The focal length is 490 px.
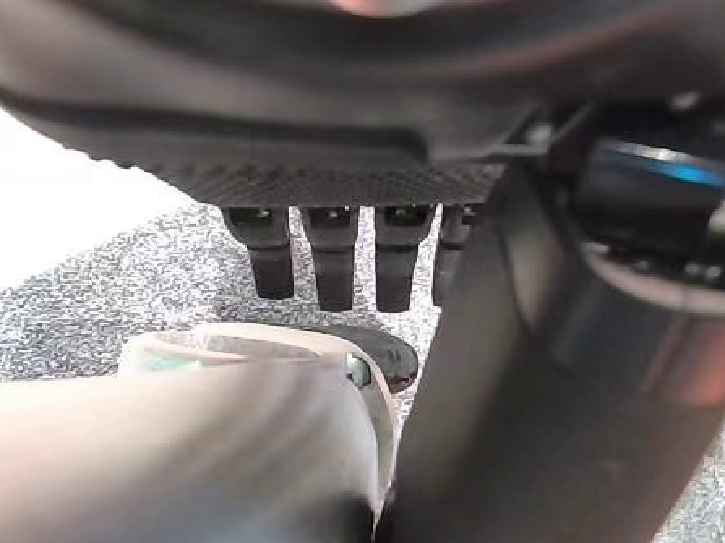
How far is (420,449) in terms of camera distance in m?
0.07

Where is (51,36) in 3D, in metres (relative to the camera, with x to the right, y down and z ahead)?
(-0.033, -0.024, 0.054)

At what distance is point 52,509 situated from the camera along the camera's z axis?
6.2 centimetres

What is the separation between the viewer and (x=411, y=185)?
0.252ft

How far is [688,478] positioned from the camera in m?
0.06

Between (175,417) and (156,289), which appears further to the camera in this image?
(156,289)

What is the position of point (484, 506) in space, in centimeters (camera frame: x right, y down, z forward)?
(1.6, 3.1, 6.2)

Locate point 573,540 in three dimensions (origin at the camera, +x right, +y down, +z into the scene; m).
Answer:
(0.028, 0.035, 0.061)

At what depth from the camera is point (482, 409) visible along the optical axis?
60mm

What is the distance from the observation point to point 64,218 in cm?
46.1

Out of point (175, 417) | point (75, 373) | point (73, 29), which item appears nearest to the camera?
point (73, 29)

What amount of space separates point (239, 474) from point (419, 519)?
0.03 meters

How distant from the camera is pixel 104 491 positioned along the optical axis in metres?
0.07

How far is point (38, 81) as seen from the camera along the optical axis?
0.06 metres

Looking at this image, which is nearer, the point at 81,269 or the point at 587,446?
the point at 587,446

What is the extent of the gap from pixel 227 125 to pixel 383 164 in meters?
0.02

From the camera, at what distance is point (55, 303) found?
44.7 cm

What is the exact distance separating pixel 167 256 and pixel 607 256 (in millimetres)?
467

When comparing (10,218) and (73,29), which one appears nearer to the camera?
(73,29)

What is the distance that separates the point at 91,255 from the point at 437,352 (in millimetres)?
472

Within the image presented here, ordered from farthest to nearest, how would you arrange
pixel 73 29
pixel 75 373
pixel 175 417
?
pixel 75 373 > pixel 175 417 > pixel 73 29

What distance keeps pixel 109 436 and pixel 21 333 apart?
443 mm

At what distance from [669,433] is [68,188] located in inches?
20.61
